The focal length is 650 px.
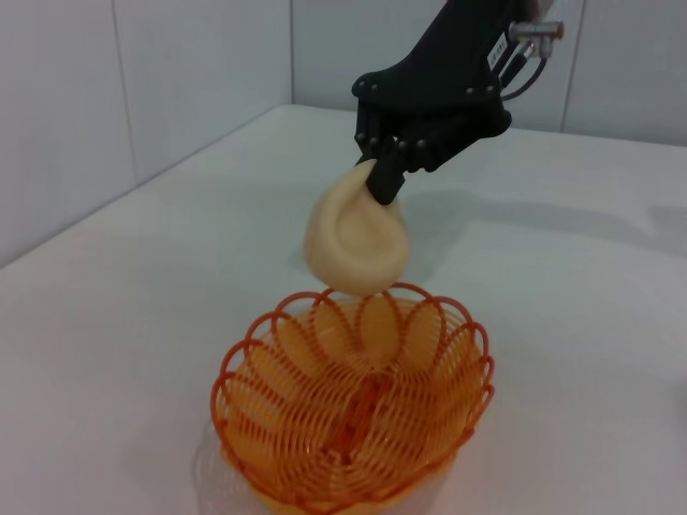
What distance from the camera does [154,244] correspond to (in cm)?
54.7

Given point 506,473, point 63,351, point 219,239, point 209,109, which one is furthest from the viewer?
point 209,109

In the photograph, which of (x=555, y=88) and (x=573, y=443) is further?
(x=555, y=88)

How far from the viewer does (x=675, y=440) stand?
36.6 cm

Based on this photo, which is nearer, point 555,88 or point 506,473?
point 506,473

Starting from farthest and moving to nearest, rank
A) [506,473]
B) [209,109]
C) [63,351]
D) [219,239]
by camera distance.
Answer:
[209,109] → [219,239] → [63,351] → [506,473]

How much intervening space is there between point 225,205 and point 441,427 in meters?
0.349

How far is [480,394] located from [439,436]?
31 mm

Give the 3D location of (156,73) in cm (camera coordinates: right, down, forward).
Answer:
(-17.3, -18.0, 63.3)

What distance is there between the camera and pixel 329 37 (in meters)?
0.880

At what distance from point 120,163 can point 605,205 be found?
0.472 metres

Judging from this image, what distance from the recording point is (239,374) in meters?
0.338

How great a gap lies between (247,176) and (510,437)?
42.1 centimetres

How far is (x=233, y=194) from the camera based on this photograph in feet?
2.114

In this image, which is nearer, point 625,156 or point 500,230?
point 500,230

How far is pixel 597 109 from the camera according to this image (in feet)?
2.740

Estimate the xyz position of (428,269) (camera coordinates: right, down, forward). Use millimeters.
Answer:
(75, 8, 526)

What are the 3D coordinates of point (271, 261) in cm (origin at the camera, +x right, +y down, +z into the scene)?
(-5.3, 0.1, 52.9)

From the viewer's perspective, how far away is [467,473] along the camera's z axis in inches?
13.31

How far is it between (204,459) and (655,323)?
327 millimetres

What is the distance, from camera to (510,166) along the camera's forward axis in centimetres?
74.3

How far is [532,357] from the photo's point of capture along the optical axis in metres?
0.427

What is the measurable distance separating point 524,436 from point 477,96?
0.630 feet
